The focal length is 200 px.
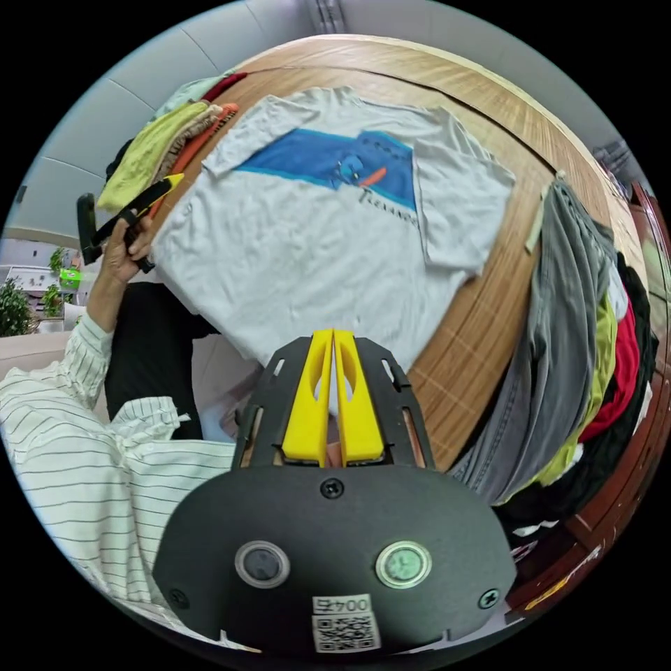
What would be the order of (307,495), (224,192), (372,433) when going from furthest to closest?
(224,192)
(372,433)
(307,495)

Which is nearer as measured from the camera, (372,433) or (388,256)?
(372,433)

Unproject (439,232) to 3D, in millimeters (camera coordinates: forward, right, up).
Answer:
(228, 143, 150)

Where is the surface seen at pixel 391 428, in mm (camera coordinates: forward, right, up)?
(65, 19, -32)

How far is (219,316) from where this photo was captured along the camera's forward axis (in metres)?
0.273

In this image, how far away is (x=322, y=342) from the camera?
0.352ft

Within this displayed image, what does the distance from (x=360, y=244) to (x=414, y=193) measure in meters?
0.128

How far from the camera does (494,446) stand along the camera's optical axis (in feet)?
0.693

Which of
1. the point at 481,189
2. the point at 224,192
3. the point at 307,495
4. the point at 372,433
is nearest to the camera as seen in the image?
the point at 307,495

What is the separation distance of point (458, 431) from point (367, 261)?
0.939 ft

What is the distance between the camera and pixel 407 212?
0.781ft

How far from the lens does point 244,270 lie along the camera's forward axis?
10.49 inches

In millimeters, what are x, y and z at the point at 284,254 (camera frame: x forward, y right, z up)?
(257, -75, 121)

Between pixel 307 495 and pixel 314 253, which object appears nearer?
pixel 307 495

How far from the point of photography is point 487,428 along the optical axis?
0.227 meters

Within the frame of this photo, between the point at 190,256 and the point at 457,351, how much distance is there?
0.469 metres

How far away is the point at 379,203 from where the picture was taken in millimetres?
244

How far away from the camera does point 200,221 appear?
0.267 metres

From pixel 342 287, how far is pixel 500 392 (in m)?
0.288

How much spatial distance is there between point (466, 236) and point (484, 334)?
143mm

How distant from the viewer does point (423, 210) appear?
0.231m

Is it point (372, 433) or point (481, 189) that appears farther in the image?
point (481, 189)

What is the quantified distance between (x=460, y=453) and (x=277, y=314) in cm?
35.7
